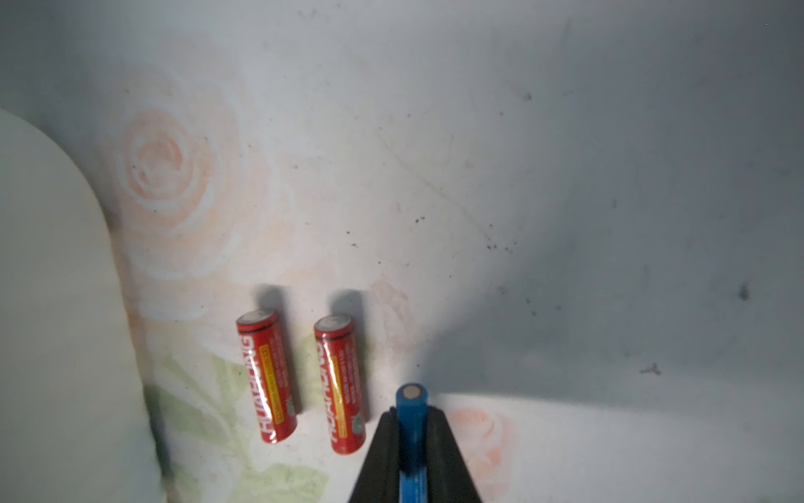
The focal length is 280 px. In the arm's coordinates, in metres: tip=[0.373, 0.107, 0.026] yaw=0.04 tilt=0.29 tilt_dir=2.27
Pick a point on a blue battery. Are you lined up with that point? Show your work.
Blue battery: at (410, 398)
Going straight down, the gripper lands at: (404, 418)
Gap right in the image ≈ 0.003 m
Gap up in the image ≈ 0.011 m
Image right, in the arm's axes = (cos(yaw), sin(yaw)) = (cos(0.04), sin(0.04)) = (0.999, 0.040)
Image up, in the arm's axes = (-sin(yaw), cos(yaw)) = (-0.040, 0.999)
Move = gap right × image right + gap up × image up = 0.003 × (0.999, 0.040) + 0.011 × (-0.040, 0.999) = (0.003, 0.011) m
Target = tip + move = (0.373, 0.107) + (0.003, 0.011) = (0.376, 0.118) m
Length of the move = √(0.003² + 0.011²) = 0.011 m
Lined up (within 0.02 m)? 0.011 < 0.02, so yes
